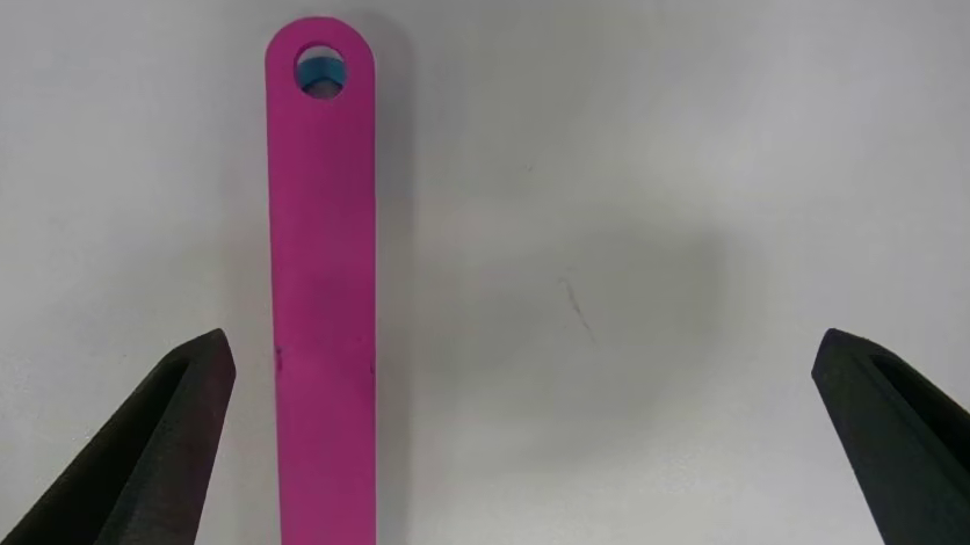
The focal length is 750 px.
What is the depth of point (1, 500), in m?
0.156
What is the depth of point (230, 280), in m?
0.151
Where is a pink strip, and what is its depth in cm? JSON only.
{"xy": [321, 129], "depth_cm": 13.7}
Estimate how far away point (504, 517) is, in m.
0.172
